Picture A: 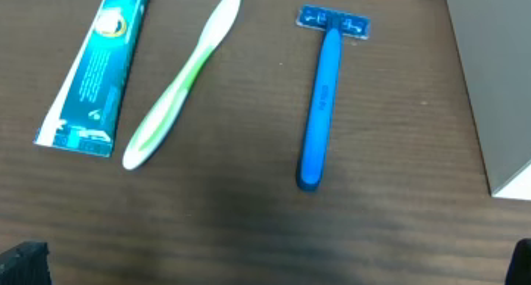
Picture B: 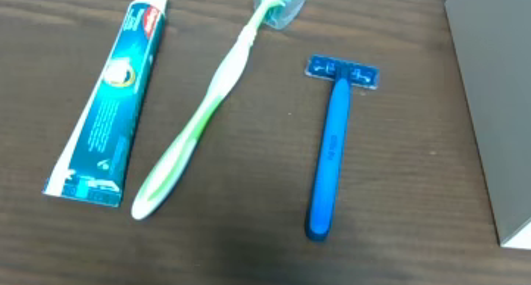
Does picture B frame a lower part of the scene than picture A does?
no

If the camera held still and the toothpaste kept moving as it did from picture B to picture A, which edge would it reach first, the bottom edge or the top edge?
the top edge

